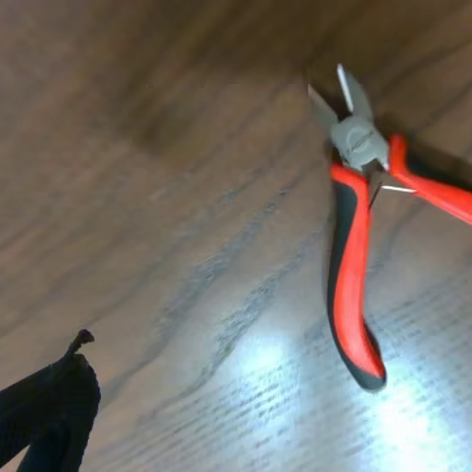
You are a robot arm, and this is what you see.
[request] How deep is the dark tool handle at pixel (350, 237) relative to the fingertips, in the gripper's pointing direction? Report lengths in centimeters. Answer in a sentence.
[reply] The along-axis distance from the fingertips to the dark tool handle at pixel (350, 237) works out to 5.2 centimeters.
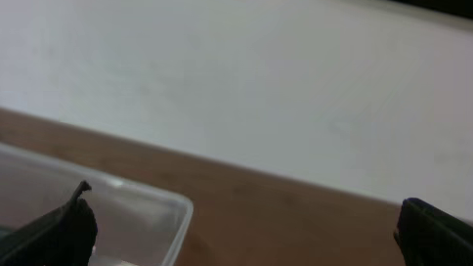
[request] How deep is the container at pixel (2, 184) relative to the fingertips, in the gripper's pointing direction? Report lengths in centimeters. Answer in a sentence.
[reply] The along-axis distance from the fingertips to the container at pixel (2, 184) works out to 20.4 centimeters.
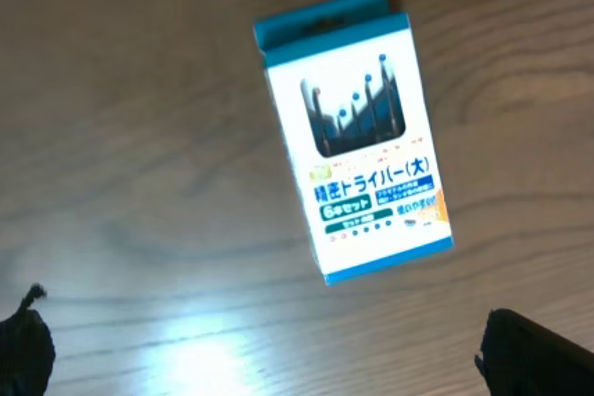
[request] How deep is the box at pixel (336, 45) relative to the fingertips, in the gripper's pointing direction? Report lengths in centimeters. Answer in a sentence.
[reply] The along-axis distance from the fingertips to the box at pixel (336, 45) works out to 16.4 centimeters.
